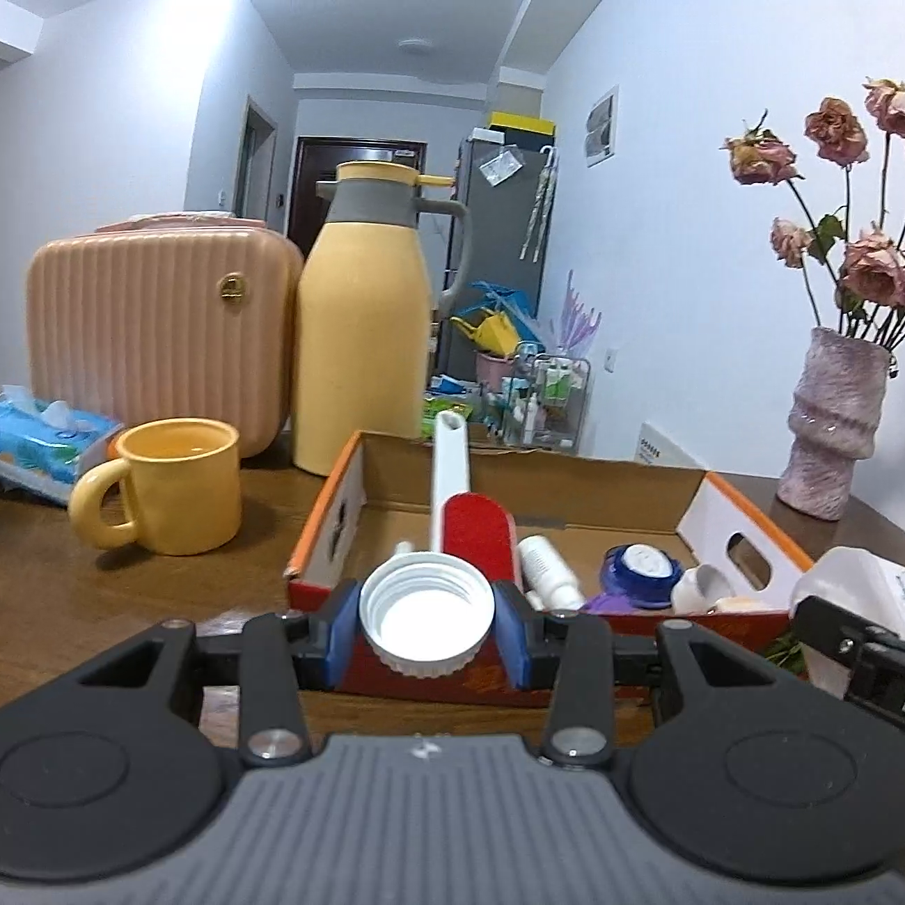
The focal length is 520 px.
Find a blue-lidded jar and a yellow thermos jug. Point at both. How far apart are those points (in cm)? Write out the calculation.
Blue-lidded jar: at (640, 564), depth ≈ 36.3 cm
Yellow thermos jug: at (365, 328), depth ≈ 47.0 cm
Difference across the image ≈ 29.6 cm
Depth difference = 47.0 - 36.3 = 10.7 cm
Total distance = √(difference across the image² + depth difference²) = √(29.6² + 10.7²) = 31.5 cm
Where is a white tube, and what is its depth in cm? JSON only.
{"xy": [546, 568], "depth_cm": 34.4}
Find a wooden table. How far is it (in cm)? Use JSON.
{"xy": [14, 592], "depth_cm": 26.8}
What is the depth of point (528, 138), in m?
2.688
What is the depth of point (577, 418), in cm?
212.6
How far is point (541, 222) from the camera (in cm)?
280.7
